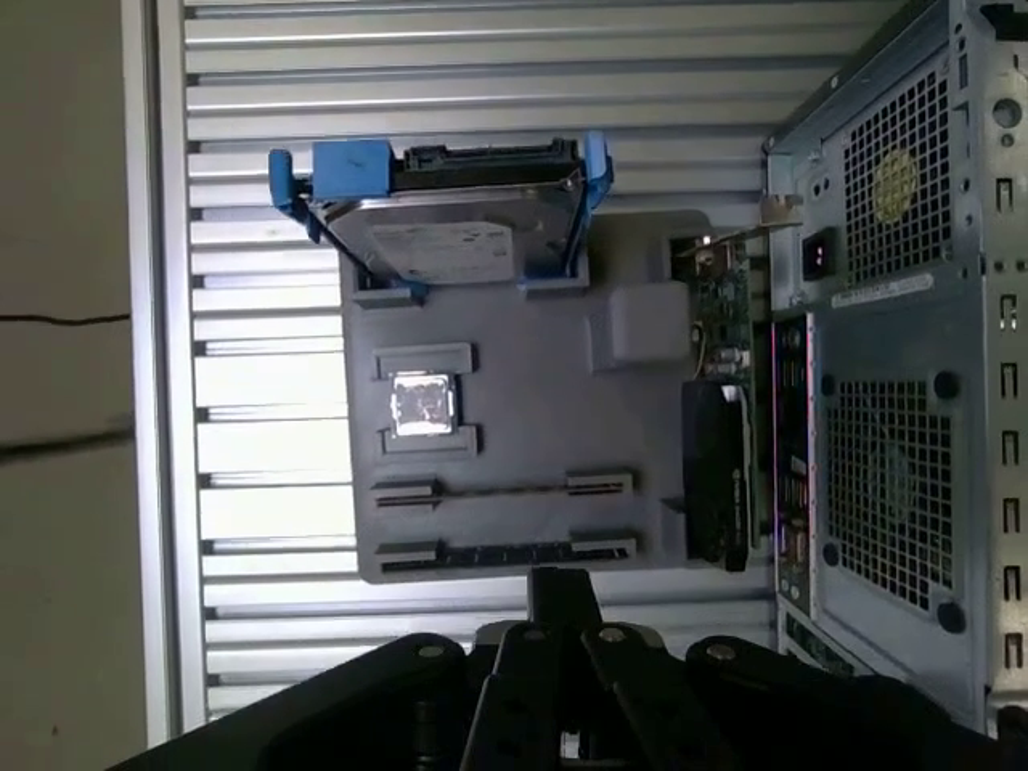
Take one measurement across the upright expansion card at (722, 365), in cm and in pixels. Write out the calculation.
True size: about 15.6 cm
Opposite edges: (716, 242), (733, 569)
Size in the image = sqrt((733 - 716)^2 + (569 - 242)^2) = 327 px
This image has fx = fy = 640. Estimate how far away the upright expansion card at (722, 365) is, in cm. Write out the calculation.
Depth = focal length * true size / size in the image = 640 * 15.6 / 327 = 30.5 cm
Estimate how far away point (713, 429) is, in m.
0.306
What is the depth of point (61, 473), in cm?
116.5
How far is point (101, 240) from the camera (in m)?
1.144
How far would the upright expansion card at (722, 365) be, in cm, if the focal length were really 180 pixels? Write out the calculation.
Depth = focal length * true size / size in the image = 180 * 15.6 / 327 = 8.6 cm
